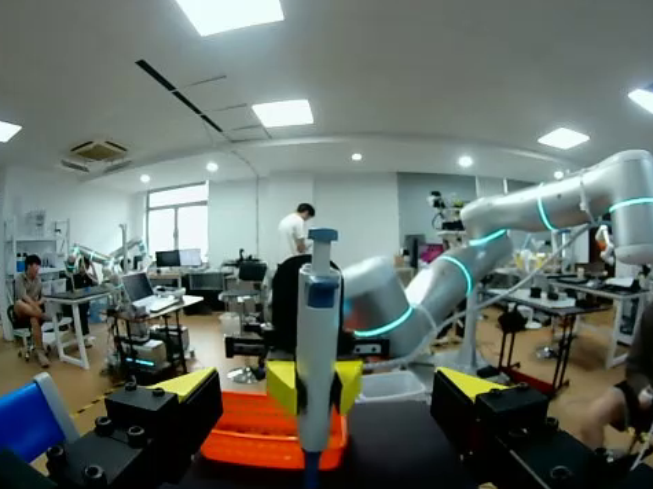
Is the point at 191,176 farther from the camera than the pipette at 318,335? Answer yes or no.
yes
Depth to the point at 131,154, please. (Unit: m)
3.51
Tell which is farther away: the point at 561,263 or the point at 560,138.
point at 561,263
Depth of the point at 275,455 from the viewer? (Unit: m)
0.40
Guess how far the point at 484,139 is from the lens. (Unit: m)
3.59
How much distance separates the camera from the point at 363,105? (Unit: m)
2.90
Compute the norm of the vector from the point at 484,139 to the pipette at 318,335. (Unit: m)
4.41
